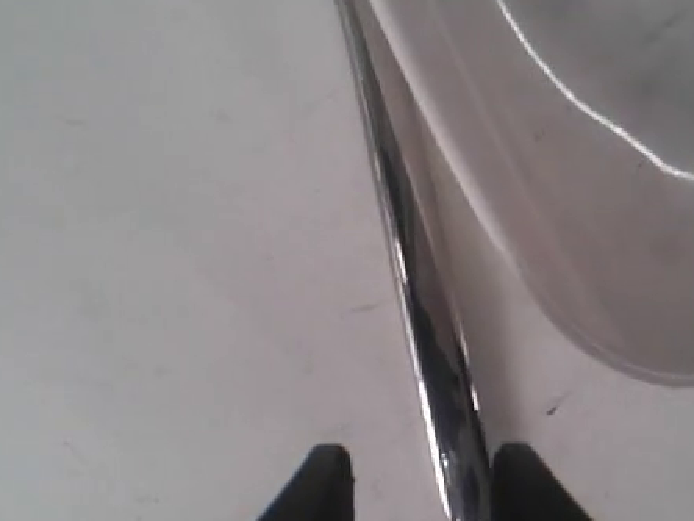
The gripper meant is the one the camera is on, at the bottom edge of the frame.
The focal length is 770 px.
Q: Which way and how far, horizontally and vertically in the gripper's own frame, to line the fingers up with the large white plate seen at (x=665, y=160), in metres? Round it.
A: Right 0.05 m, then up 0.04 m
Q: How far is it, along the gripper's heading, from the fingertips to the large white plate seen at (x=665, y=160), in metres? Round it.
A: 0.05 m
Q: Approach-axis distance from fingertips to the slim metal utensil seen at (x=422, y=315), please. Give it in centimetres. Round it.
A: 4 cm
